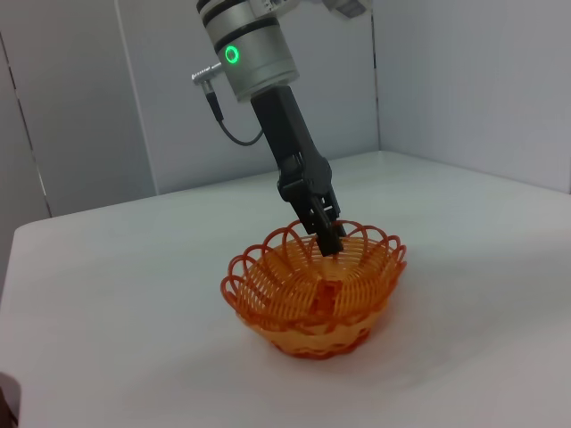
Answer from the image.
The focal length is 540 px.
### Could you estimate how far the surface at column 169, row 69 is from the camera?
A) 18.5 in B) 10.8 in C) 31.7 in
C) 31.7 in

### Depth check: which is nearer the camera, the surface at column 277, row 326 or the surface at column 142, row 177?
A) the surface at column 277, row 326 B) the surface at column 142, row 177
A) the surface at column 277, row 326

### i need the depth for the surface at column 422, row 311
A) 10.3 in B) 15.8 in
B) 15.8 in

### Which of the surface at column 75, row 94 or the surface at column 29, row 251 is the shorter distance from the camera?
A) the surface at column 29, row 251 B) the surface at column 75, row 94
A) the surface at column 29, row 251

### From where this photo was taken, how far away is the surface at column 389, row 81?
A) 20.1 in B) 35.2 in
B) 35.2 in

